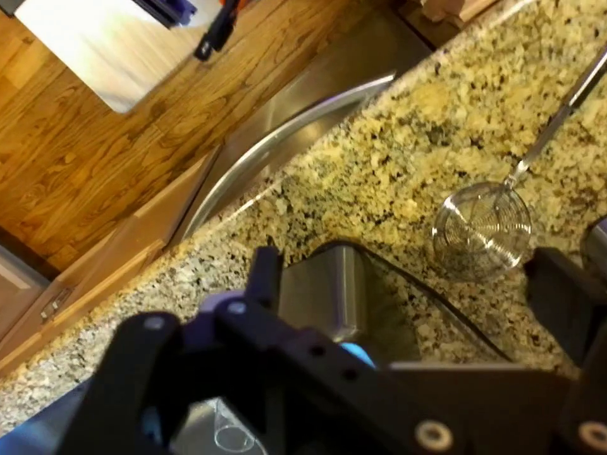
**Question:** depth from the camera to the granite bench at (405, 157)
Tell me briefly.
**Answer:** The granite bench at (405, 157) sits 0.621 meters from the camera.

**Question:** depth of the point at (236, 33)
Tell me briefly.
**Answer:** The point at (236, 33) sits 1.438 meters from the camera.

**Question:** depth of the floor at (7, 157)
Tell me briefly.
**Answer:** The floor at (7, 157) sits 1.718 meters from the camera.

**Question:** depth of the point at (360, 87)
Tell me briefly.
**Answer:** The point at (360, 87) sits 0.669 meters from the camera.

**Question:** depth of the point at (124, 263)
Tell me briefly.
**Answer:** The point at (124, 263) sits 1.090 meters from the camera.

